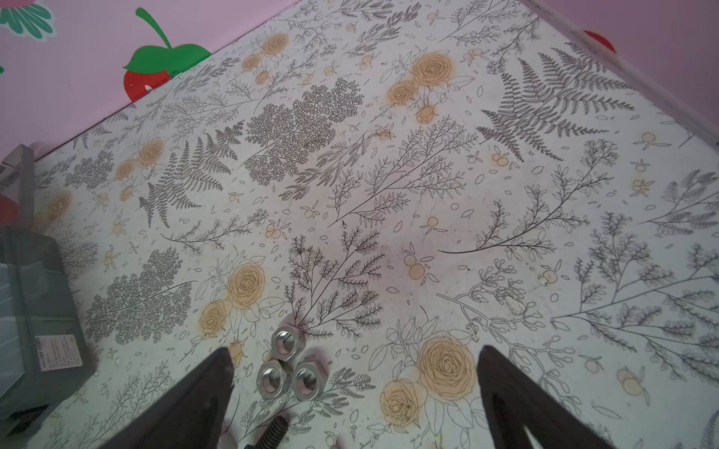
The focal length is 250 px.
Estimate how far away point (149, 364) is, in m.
0.237
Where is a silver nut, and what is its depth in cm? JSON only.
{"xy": [288, 337], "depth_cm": 21.0}
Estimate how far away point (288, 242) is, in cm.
24.5
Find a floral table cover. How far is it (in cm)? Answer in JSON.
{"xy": [400, 180], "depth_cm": 23.9}
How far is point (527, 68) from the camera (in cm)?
24.7
